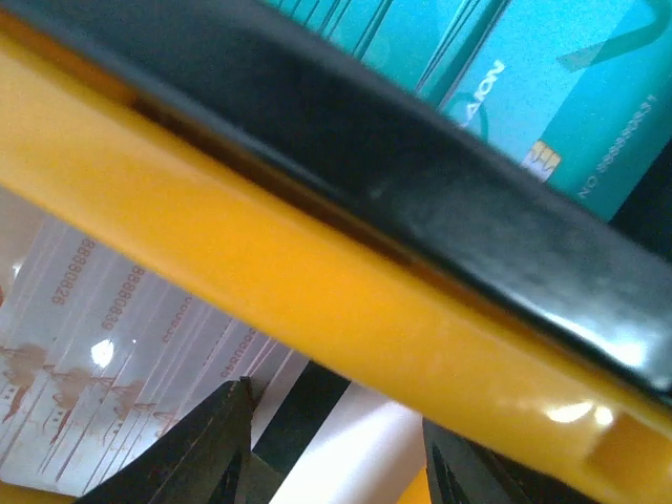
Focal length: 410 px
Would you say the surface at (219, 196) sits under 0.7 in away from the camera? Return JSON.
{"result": false}
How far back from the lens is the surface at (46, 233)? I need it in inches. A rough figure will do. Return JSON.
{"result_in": 4}
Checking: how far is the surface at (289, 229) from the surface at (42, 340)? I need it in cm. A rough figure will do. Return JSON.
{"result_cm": 10}
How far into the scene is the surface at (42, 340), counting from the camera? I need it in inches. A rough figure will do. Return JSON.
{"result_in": 4}
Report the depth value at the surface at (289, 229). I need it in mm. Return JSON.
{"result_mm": 39}
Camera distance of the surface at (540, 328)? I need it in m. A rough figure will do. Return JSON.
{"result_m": 0.04}
